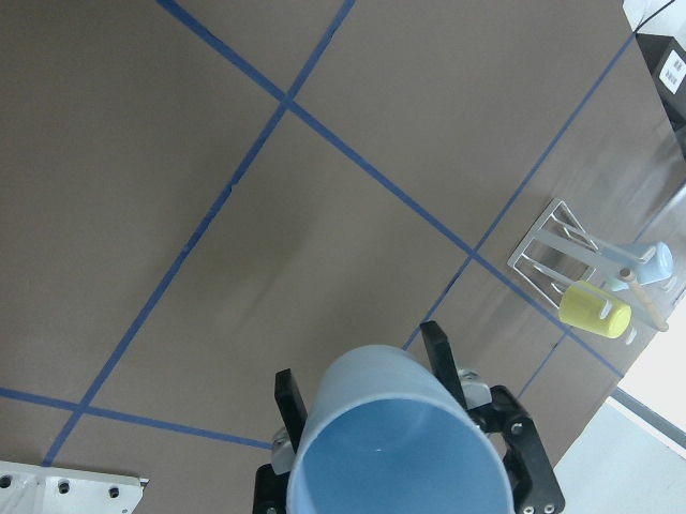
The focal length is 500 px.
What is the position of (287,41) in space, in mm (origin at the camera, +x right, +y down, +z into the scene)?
(-54, -213, 484)

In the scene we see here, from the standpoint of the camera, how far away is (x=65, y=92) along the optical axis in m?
0.41

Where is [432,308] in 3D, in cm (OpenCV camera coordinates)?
(13.7, 7.6, 77.1)

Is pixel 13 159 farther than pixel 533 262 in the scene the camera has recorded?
No

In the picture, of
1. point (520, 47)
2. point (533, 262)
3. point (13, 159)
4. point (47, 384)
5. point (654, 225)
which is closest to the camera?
point (13, 159)

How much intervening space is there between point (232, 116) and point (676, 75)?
839 millimetres

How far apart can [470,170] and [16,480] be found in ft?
2.14

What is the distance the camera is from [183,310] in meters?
0.55

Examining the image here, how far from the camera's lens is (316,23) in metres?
0.49

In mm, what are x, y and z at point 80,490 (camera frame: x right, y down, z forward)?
(-303, 267, 573)

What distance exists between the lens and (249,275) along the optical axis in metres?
0.58

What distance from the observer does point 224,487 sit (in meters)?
0.70

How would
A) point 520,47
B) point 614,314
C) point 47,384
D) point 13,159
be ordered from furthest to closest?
1. point 614,314
2. point 520,47
3. point 47,384
4. point 13,159

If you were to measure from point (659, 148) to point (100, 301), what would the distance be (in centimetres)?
94.5

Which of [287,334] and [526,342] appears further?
[526,342]

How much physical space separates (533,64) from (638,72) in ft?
0.80

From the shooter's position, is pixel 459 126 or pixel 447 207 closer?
pixel 459 126

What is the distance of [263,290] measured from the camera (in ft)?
1.95

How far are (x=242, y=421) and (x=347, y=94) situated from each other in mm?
439

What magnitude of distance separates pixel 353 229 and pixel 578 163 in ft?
1.38

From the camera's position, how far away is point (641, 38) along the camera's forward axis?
2.888 feet

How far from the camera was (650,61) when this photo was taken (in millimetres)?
863

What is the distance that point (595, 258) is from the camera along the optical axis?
0.72 m
